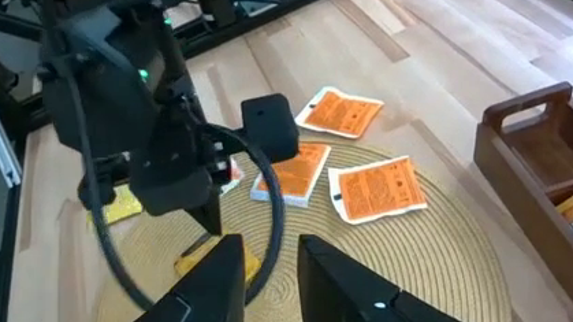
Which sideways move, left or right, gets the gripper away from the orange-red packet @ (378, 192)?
left
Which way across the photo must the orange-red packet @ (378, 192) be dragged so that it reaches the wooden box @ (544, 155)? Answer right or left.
right
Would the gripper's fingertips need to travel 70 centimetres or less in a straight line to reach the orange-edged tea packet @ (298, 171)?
Yes
